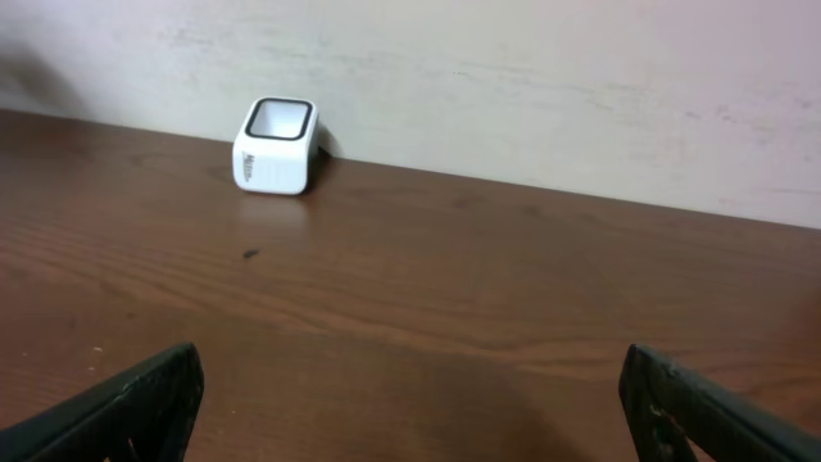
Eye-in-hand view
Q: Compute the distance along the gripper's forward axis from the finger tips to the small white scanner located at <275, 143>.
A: 408mm
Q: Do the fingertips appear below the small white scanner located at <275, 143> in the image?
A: Yes
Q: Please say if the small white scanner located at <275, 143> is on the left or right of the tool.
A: Left
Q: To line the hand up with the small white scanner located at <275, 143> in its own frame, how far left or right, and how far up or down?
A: 156mm to the left / 38mm down
